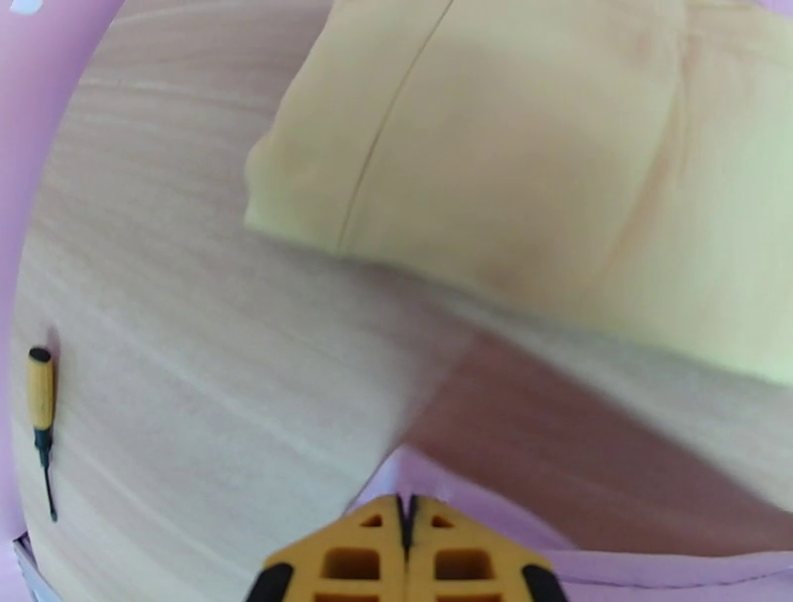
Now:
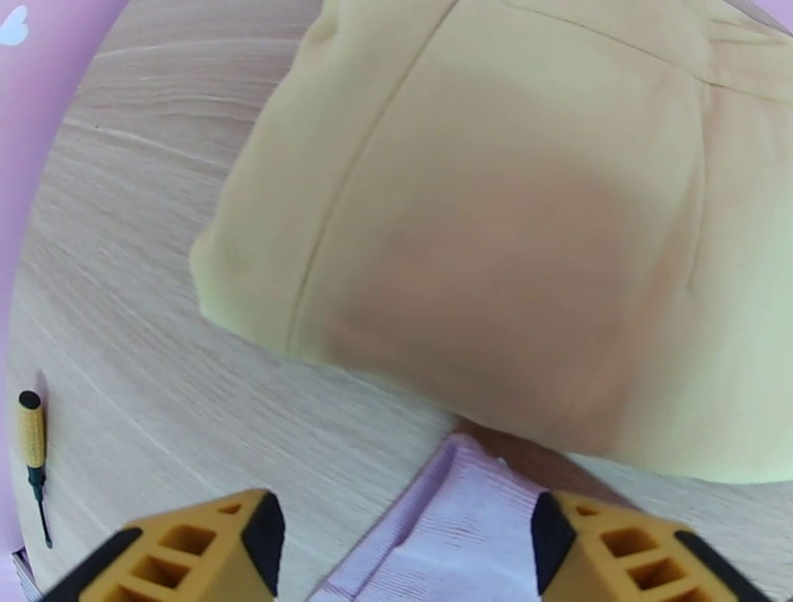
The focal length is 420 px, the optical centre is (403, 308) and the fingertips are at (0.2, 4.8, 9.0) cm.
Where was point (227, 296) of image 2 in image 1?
[284, 195]
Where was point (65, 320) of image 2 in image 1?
[84, 266]
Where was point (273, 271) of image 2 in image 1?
[333, 167]
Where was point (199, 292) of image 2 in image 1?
[252, 197]
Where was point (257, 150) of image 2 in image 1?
[314, 71]
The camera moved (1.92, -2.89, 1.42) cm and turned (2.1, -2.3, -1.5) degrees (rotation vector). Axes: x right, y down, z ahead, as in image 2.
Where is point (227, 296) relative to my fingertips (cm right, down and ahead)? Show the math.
In image 1: (284, 195)
Lens distortion: too large to triangulate
Estimated depth ≈ 11.3 cm
Right of the camera ≈ -5.1 cm
Down from the camera ≈ -0.4 cm
Offset = (right, down, depth) − fingertips = (-5.1, -0.4, 11.3) − (0.2, 4.8, 9.0) = (-5.3, -5.2, 2.3) cm
Between the fingers? no
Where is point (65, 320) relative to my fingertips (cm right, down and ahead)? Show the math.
In image 1: (84, 266)
Lens distortion: too large to triangulate
Estimated depth ≈ 17.6 cm
Right of the camera ≈ -19.5 cm
Down from the camera ≈ 0.7 cm
Offset = (right, down, depth) − fingertips = (-19.5, 0.7, 17.6) − (0.2, 4.8, 9.0) = (-19.7, -4.1, 8.6) cm
Between the fingers? no
